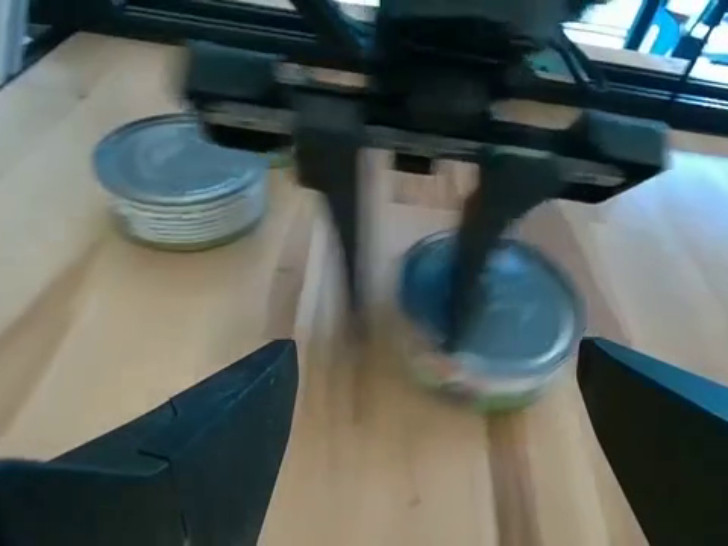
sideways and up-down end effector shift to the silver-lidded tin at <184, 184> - 12 centimetres to the left, then 1 centimetre up.
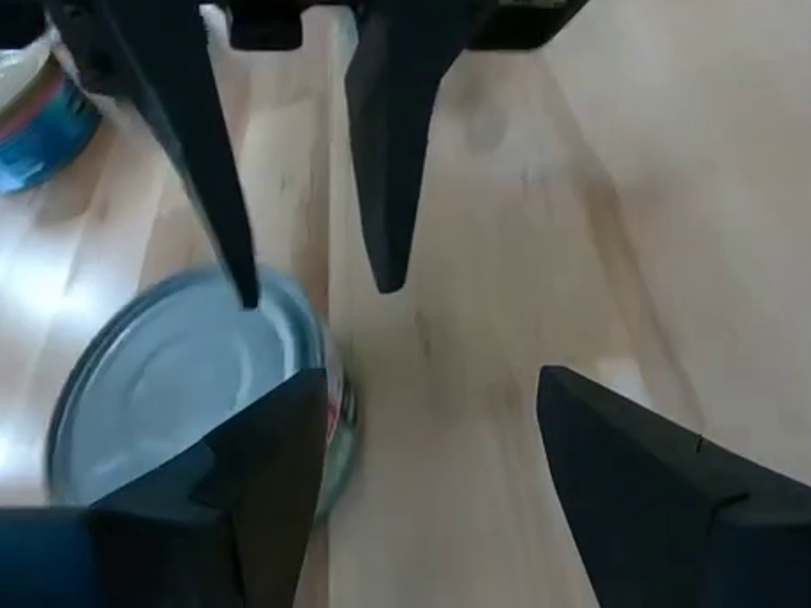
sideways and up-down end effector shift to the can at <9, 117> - 20 centimetres to the left, then 4 centimetres up.
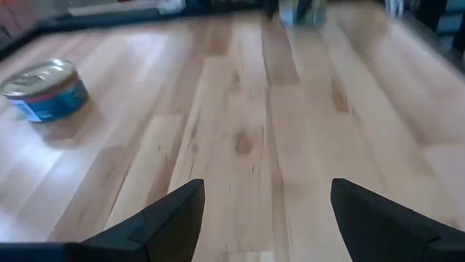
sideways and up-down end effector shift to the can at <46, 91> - 24 centimetres to the left, then 1 centimetre up.
